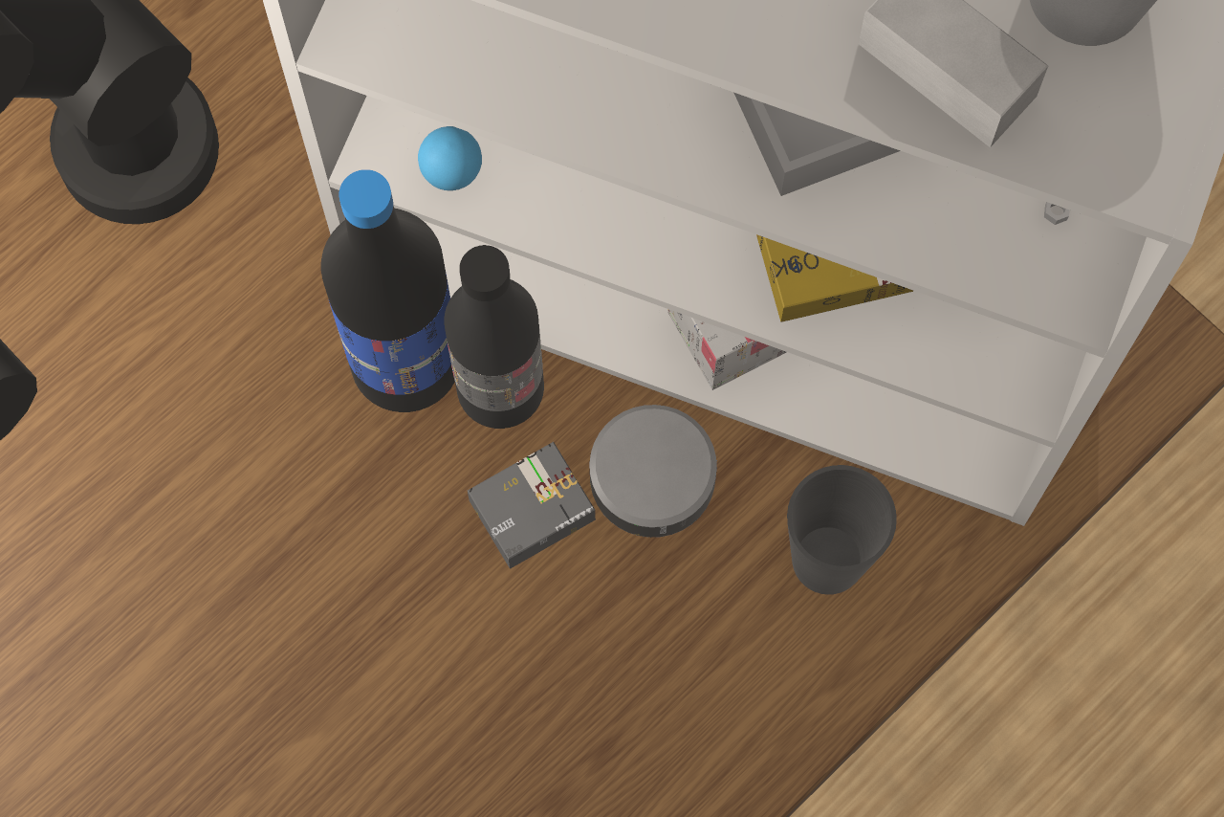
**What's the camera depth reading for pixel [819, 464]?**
Around 174 cm

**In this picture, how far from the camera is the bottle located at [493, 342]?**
Around 160 cm

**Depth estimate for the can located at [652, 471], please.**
Around 170 cm

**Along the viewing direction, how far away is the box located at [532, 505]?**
Around 170 cm

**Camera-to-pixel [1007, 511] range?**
Around 172 cm

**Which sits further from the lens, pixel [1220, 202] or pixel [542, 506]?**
Pixel [1220, 202]

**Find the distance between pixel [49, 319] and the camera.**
Around 177 cm

